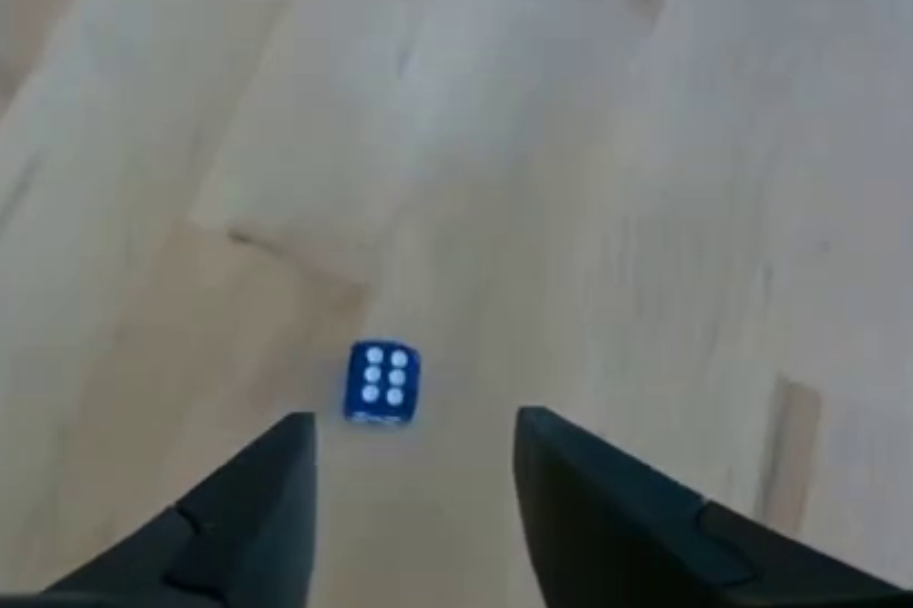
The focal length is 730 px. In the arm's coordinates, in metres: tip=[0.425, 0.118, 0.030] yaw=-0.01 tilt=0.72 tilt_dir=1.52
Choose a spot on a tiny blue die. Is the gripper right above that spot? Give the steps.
Tiny blue die: pixel (381, 373)
Where the gripper would land: (408, 487)
Gap right in the picture ≈ -0.006 m
Gap up in the picture ≈ 0.019 m
Picture right, in the arm's axes = (cos(yaw), sin(yaw)) = (cos(-0.01), sin(-0.01)) = (1.000, -0.010)
Picture up, in the arm's axes = (-sin(yaw), cos(yaw)) = (0.010, 1.000)
Move = gap right * picture right + gap up * picture up = -0.006 * (1.000, -0.010) + 0.019 * (0.010, 1.000) = (-0.006, 0.019) m
Goal = tip + move = (0.425, 0.118) + (-0.006, 0.019) = (0.419, 0.137) m
Length of the move = sqrt((-0.006)^2 + 0.019^2) = 0.01992 m
Lined up (within 0.02 m)? 0.01992 < 0.02, so yes
